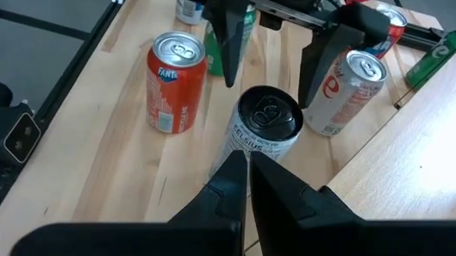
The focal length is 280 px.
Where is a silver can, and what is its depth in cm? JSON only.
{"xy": [358, 73], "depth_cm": 33.5}
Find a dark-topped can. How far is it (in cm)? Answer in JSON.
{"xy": [265, 124], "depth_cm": 21.5}
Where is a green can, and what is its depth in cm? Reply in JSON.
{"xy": [440, 54], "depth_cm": 48.6}
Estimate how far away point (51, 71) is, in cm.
140.9
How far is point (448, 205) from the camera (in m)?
0.219
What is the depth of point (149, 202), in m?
0.312
